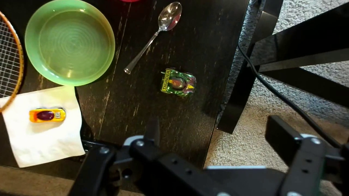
what depth is the green plate located at column 71, row 44 at

around 46.0 cm

Work out how far the white napkin located at column 54, row 144 is from the camera's viewpoint.

around 45.3 cm

Please report the distance between the lens and the green toy car located at column 178, row 82.

around 43.3 cm

Please determine how far apart the surface at column 328, row 121 and the green plate located at column 71, row 44 are.

around 111.6 cm

How far does the spoon located at column 155, row 32 lie from the point of view of this shot?

around 47.0 cm

depth from camera for the surface at column 263, row 107

around 92.7 cm

For the log: distance between the white napkin located at column 54, row 144 and the green toy car located at column 178, row 82?

around 31.4 cm

What's the length of the vector from the smaller yellow-orange toy car located at column 47, row 115 to the surface at column 213, row 88?

around 38.3 cm

